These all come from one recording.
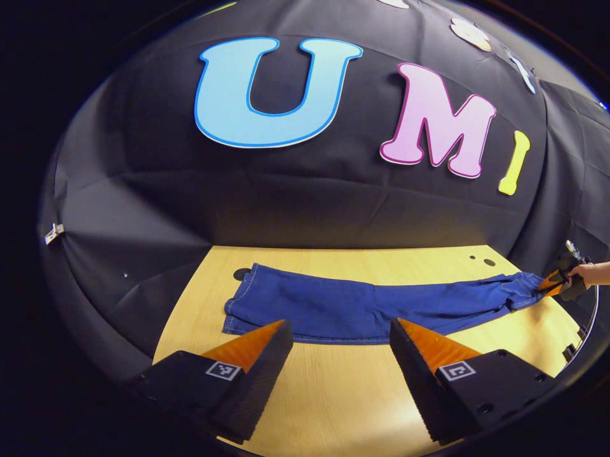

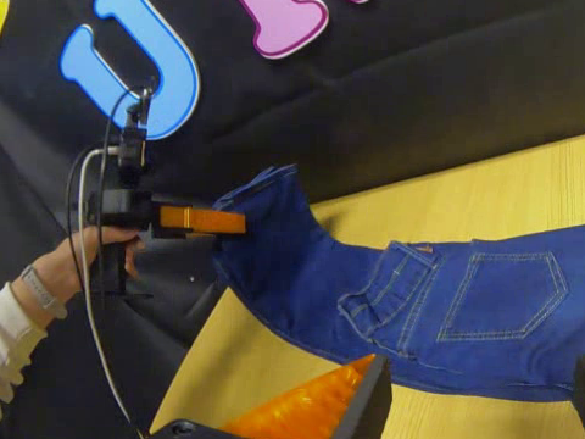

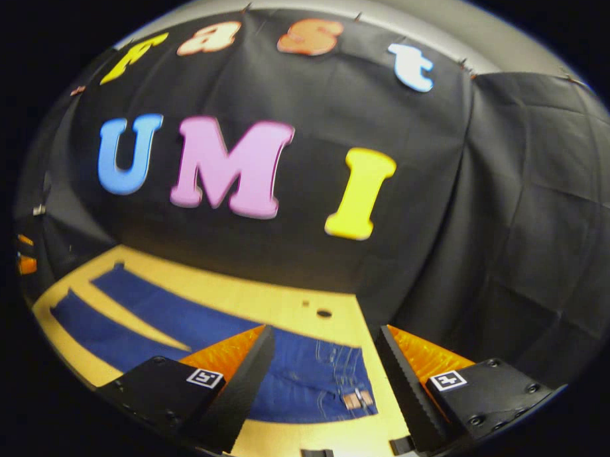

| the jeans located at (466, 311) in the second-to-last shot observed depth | 34.2 centimeters |
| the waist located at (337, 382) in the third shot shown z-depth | 34.0 centimeters |
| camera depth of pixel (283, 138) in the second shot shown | 60.9 centimeters |
